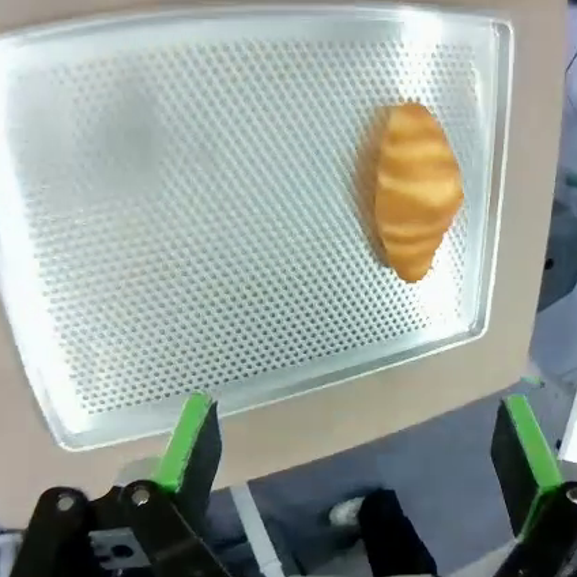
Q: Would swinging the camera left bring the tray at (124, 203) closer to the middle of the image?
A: yes
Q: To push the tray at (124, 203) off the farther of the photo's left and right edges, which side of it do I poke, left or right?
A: left
